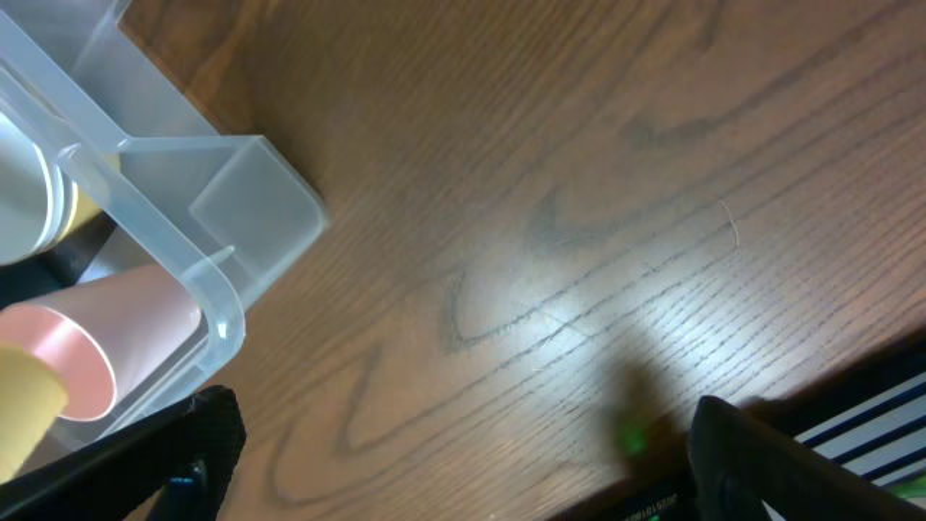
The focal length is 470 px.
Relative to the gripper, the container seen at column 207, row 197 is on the left.
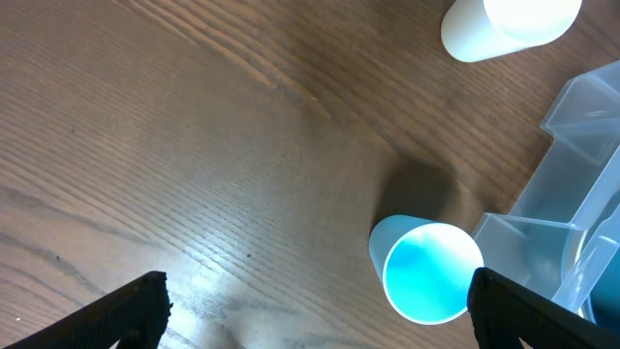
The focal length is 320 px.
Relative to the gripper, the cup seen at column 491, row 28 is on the right.
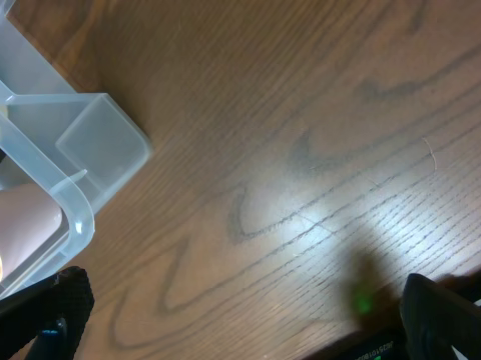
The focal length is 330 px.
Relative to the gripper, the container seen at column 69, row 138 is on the left.
